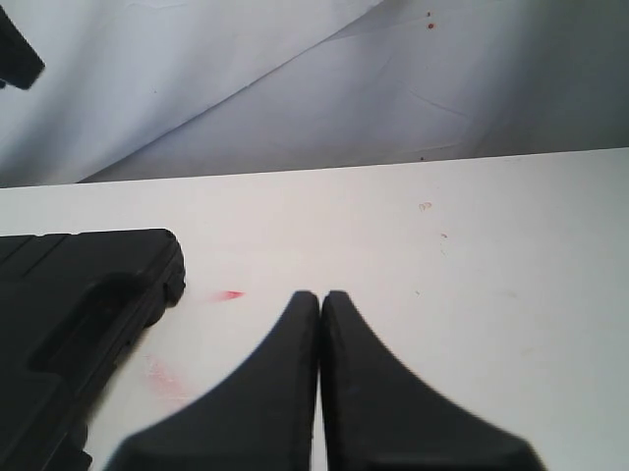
> is pixel (424, 126) nearer to camera compared to pixel (407, 349)
No
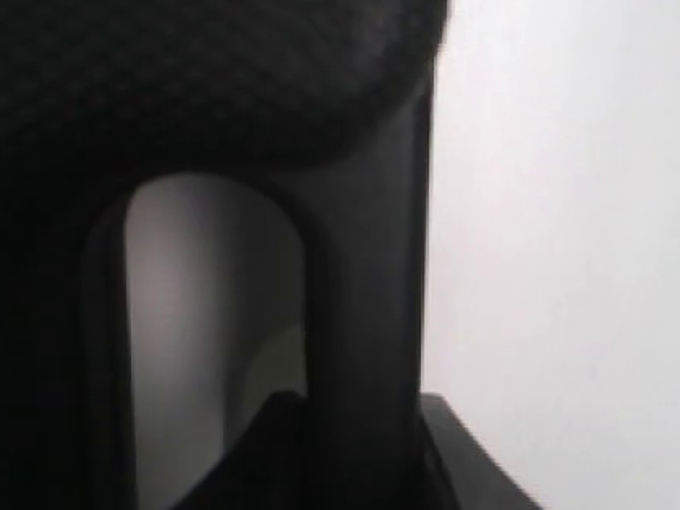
> is pixel (575, 33) nearer to camera compared to pixel (376, 386)
No
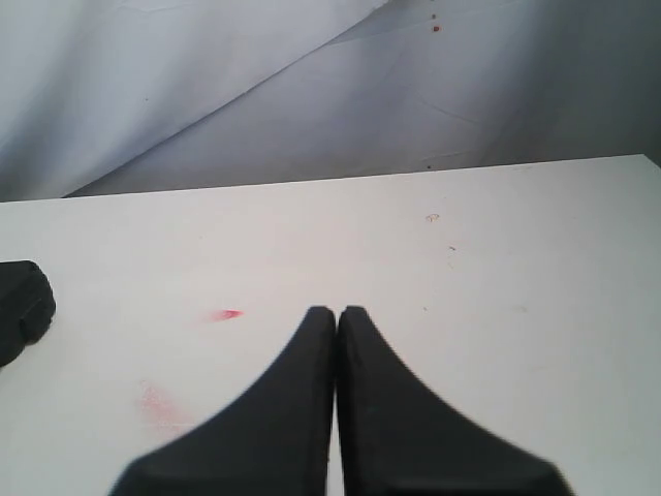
> is pixel (521, 128) nearer to camera compared to pixel (244, 351)
No
